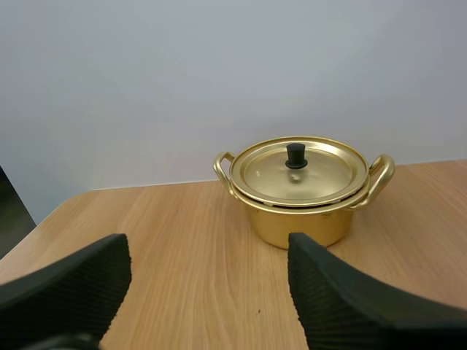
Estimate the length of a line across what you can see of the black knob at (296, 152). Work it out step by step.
Physical size: about 3.1 cm
Edge pixels: (296, 143), (296, 168)
Size in the image = 168 - 143 = 25 px
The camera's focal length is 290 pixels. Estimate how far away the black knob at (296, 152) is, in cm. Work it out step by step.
Distance = focal length * physical size / size in the image = 290 * 3.1 / 25 = 36.0 cm
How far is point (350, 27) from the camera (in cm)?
39.4
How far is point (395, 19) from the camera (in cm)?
38.7
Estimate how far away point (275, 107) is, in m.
0.45
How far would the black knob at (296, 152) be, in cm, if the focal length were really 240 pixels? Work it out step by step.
Distance = focal length * physical size / size in the image = 240 * 3.1 / 25 = 29.8 cm
